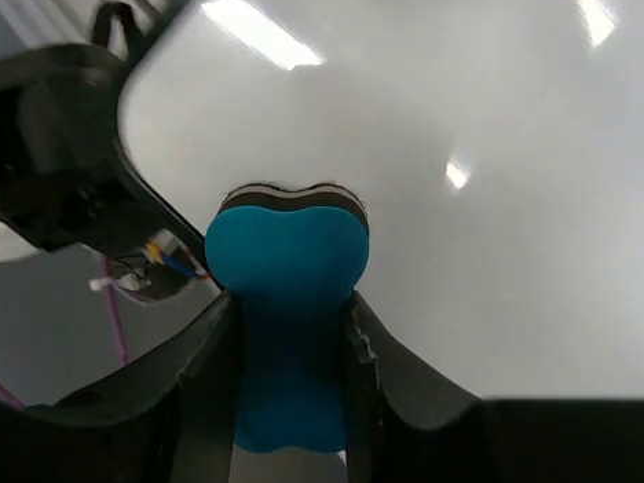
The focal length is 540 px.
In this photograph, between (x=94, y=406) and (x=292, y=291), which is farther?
(x=292, y=291)

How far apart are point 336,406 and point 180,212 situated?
6.7cm

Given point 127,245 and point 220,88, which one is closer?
point 220,88

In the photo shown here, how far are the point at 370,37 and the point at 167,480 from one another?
0.11 meters

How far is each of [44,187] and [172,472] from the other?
174mm

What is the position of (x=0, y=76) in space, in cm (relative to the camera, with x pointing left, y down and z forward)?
(12.8, -6.6, 21.1)

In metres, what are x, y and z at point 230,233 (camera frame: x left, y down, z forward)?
(0.021, -0.002, 0.125)

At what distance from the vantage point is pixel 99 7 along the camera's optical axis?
0.954ft

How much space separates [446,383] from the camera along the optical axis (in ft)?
0.29

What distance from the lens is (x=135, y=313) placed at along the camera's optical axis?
382mm

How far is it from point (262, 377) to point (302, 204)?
4.5cm

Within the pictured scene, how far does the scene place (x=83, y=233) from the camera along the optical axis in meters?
0.23

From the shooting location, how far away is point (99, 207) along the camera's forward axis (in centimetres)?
22.1

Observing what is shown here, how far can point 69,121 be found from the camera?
0.700 ft

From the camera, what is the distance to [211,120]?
0.14 metres

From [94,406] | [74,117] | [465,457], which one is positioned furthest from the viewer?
[74,117]

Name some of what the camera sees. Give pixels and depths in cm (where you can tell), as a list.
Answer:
- whiteboard [538, 180]
- blue bone-shaped eraser [286, 256]: 12.7 cm

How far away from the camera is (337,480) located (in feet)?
1.06
